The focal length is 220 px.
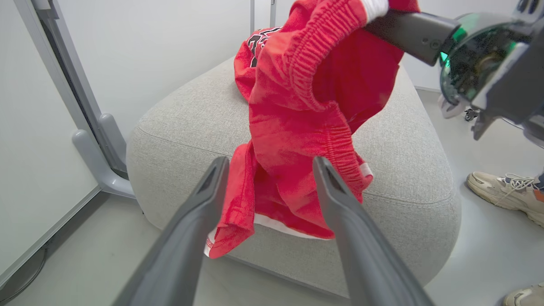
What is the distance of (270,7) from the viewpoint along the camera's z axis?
51.40 inches

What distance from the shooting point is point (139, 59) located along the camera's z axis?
635mm

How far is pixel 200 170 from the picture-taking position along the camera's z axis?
33.1 cm

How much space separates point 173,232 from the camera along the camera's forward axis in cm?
7.0

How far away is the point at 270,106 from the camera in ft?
0.455

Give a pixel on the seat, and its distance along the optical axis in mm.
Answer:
(192,122), 357 mm

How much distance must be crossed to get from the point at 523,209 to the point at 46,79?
129.2 cm

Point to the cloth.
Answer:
(295, 127)

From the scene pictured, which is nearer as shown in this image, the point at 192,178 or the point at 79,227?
the point at 192,178

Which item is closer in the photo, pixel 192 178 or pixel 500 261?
pixel 192 178

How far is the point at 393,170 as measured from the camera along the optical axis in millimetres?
285

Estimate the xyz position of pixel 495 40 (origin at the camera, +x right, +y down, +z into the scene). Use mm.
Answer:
(113, -57, 101)

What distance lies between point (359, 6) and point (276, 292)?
0.536 metres

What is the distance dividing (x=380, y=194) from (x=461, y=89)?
0.180 metres

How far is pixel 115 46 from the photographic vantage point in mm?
555

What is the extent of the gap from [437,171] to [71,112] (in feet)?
2.348

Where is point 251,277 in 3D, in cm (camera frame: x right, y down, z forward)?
(-4.6, 28.3, 50.7)

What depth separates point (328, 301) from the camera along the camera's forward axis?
1.541 feet

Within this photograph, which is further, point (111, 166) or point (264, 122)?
point (111, 166)
